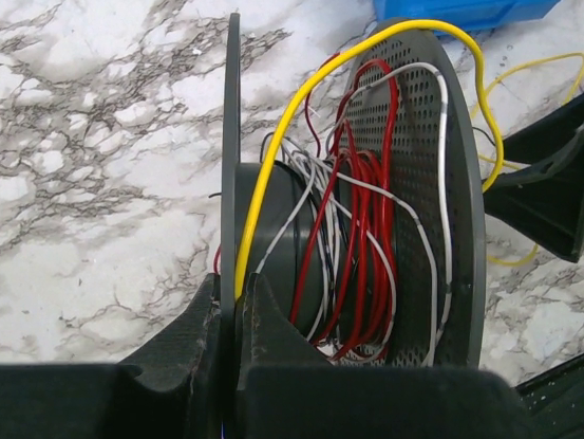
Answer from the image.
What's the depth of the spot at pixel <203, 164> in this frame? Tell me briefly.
In this image, the depth of the spot at pixel <203, 164> is roughly 419 mm.
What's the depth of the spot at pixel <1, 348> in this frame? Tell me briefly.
In this image, the depth of the spot at pixel <1, 348> is roughly 387 mm.
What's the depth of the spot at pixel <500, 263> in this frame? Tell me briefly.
In this image, the depth of the spot at pixel <500, 263> is roughly 417 mm.
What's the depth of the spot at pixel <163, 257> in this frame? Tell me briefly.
In this image, the depth of the spot at pixel <163, 257> is roughly 405 mm.
